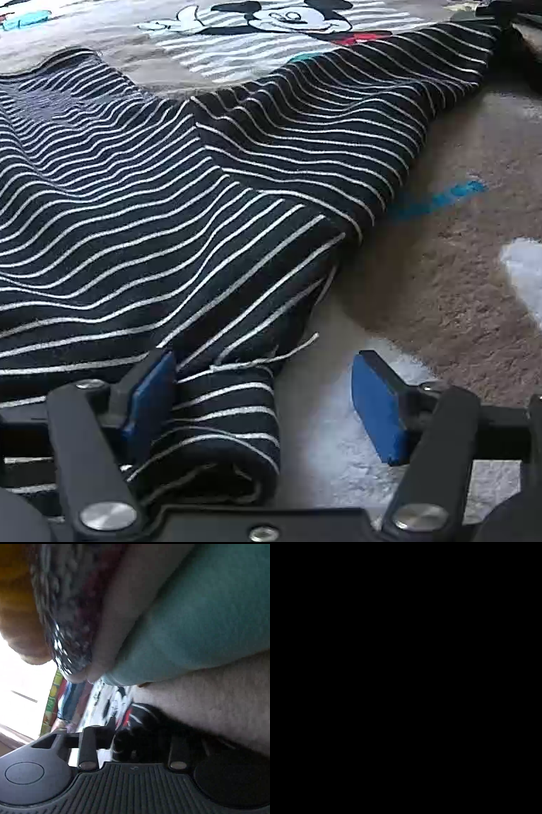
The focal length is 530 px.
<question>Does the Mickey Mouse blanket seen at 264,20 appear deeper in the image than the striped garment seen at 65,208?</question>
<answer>yes</answer>
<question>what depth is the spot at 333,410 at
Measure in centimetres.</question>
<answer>15.2 centimetres, roughly.</answer>
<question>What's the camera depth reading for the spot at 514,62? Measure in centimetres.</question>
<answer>Around 35.2 centimetres.</answer>
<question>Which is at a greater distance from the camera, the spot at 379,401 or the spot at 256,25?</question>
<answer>Looks like the spot at 256,25.</answer>
